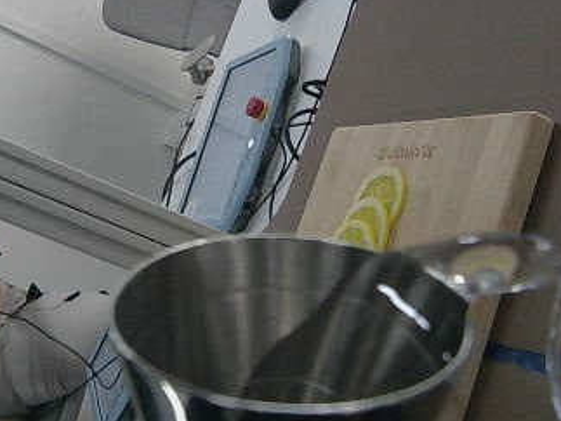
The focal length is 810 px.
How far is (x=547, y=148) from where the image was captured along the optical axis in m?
0.496

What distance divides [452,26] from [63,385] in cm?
119.3

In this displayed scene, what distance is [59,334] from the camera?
1532mm

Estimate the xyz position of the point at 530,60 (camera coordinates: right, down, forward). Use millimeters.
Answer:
(163, -99, 538)

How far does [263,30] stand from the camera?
52.91 inches

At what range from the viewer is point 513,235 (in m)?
0.470

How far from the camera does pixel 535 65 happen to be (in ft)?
1.746

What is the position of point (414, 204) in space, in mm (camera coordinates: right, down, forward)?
(91, -5, 563)

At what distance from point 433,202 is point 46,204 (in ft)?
1.019

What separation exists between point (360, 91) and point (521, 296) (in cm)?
30.3

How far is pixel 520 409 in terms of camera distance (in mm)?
445

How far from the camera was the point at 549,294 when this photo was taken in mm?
456

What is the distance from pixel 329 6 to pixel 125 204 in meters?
0.578

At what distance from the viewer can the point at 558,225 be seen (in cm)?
46.6

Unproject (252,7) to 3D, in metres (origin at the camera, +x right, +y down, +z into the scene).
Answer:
(-0.049, -0.366, 1.441)

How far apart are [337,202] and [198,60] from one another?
156.0 cm

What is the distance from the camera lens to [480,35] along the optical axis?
59.8 cm
